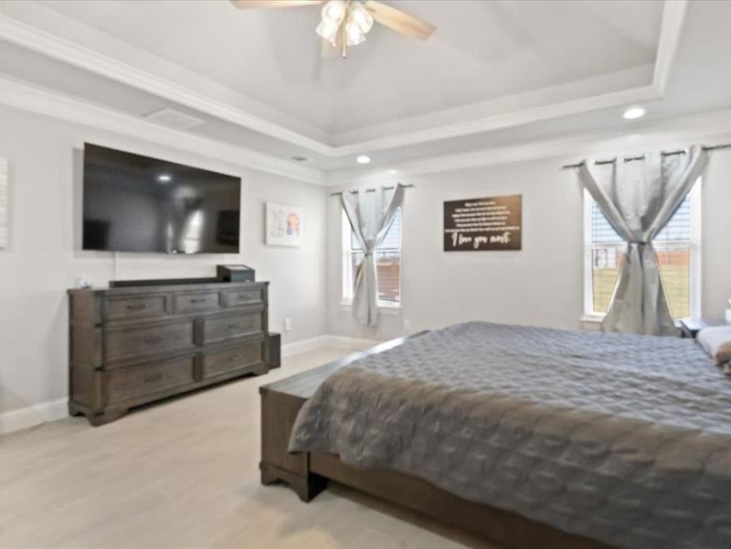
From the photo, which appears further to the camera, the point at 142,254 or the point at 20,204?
the point at 142,254

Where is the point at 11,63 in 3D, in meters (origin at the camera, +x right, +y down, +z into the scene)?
(-2.35, -1.40, 2.73)

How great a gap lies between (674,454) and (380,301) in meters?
4.26

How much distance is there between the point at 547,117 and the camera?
3.58 metres

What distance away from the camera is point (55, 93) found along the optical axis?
3132 millimetres

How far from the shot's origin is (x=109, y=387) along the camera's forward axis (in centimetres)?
311

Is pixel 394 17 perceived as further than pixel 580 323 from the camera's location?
No

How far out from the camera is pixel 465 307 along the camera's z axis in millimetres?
4763

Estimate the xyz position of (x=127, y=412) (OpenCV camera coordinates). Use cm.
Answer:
(-189, 110, 325)

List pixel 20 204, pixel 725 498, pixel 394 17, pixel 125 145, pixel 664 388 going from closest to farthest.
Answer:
1. pixel 725 498
2. pixel 664 388
3. pixel 394 17
4. pixel 20 204
5. pixel 125 145

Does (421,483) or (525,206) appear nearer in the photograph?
(421,483)

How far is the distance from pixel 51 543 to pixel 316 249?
4.29m

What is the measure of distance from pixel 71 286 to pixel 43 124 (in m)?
1.26

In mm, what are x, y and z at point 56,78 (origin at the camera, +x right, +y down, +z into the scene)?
(-2201, -1397, 2924)

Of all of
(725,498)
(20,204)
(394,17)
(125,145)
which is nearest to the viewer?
(725,498)

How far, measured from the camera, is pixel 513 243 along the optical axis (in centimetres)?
441

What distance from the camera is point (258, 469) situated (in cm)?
236

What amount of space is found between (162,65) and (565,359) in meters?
3.66

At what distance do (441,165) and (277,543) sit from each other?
420cm

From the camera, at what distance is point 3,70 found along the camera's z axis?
2.83 metres

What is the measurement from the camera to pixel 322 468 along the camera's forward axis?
2.00 meters

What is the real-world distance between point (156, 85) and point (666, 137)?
174 inches

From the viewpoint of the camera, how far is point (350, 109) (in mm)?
4488
